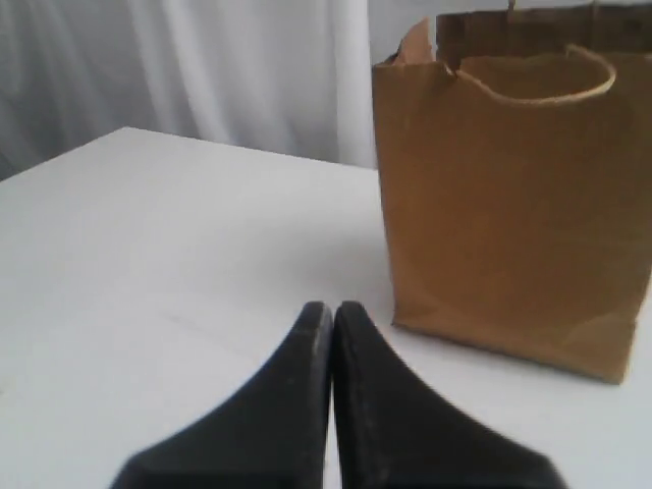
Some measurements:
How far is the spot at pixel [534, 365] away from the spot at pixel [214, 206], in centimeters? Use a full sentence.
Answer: The Euclidean distance from the spot at pixel [534, 365] to the spot at pixel [214, 206] measures 52.1 cm.
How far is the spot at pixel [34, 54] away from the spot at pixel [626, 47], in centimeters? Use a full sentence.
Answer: The Euclidean distance from the spot at pixel [34, 54] to the spot at pixel [626, 47] measures 131.0 cm.
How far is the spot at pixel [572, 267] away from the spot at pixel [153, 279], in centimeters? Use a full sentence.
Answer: The Euclidean distance from the spot at pixel [572, 267] to the spot at pixel [153, 279] measures 49.0 cm.
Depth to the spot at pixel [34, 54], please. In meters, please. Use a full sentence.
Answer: From the lens, the spot at pixel [34, 54] is about 1.255 m away.
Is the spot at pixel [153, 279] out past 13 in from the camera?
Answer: yep
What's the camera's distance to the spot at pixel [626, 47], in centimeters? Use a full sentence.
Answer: Relative to the camera, the spot at pixel [626, 47] sits at a depth of 41.7 cm.
